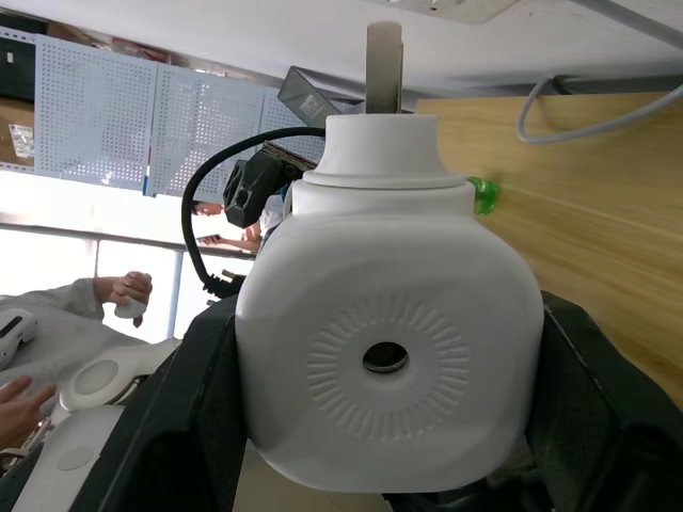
(1) Checking: how far is the point at (391, 33) from my camera right now? Tell me briefly.
Solution: Roughly 8.3 cm.
(2) How far away does the point at (419, 226) sit from the point where this was shot? Tell me briefly.
Solution: Looks like 7.2 cm.
(3) Is the point at (641, 28) more than 50 cm from where the picture was taken?
Solution: Nope.
(4) From the camera, how far is the point at (588, 392)? Answer in a sentence.
Solution: It's about 6.2 cm away.
(5) Estimate the distance from the camera to the point at (370, 346). Answer in a sentence.
Solution: It's roughly 7.6 cm from the lens.
